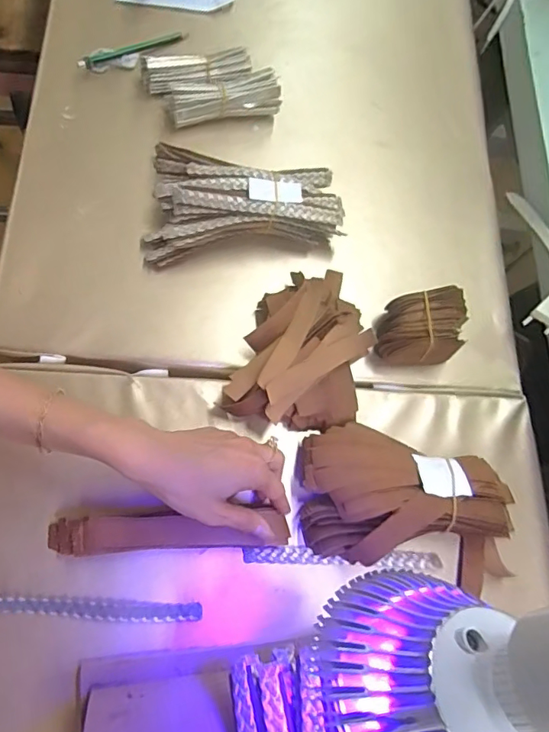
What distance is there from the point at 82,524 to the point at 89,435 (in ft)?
0.289

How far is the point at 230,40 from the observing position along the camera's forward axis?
1.960 ft

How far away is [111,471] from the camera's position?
1.293 ft

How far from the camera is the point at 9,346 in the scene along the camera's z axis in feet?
1.354

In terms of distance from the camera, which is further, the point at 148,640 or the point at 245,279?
the point at 245,279

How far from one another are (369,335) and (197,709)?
0.321 m

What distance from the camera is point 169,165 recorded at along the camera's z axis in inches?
19.53

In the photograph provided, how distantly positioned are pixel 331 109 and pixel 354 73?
0.058 metres

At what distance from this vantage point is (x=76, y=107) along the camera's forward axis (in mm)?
517

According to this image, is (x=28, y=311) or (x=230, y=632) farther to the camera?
(x=28, y=311)

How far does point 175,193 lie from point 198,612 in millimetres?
380

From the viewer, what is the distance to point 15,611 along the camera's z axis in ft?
1.103

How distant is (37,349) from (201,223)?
0.649ft

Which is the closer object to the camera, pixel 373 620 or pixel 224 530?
pixel 373 620

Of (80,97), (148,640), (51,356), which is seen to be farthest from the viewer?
(80,97)

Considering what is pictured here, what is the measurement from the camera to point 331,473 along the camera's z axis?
1.334 feet

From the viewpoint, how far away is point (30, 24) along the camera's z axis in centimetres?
76.5

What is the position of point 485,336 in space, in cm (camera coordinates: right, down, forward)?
(20.6, -2.5, 53.8)

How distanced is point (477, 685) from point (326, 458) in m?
0.276

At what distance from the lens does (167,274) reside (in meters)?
0.483

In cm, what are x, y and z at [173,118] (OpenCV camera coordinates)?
(-11.3, -26.0, 52.4)

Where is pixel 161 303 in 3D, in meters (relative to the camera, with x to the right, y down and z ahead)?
(-0.116, -0.059, 0.471)

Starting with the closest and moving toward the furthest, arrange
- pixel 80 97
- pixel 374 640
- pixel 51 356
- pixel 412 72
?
pixel 374 640, pixel 51 356, pixel 80 97, pixel 412 72
